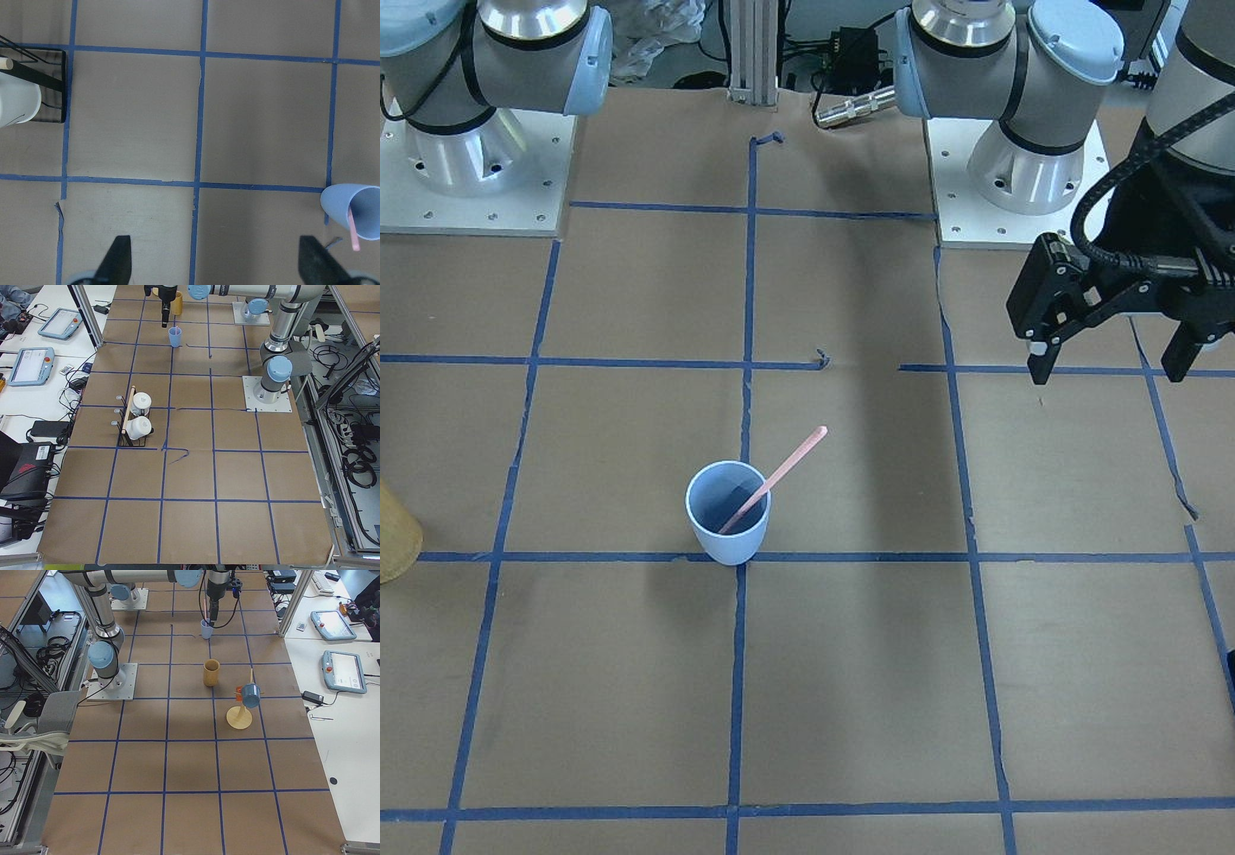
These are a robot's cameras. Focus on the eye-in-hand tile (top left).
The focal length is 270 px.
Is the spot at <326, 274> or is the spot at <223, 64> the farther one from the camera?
The spot at <223, 64>.
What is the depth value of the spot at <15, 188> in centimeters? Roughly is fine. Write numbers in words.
Fifty centimetres.
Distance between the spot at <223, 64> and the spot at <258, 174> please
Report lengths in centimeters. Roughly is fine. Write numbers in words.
Twenty-one centimetres.
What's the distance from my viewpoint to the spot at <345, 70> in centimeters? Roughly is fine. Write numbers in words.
Fifty-one centimetres.
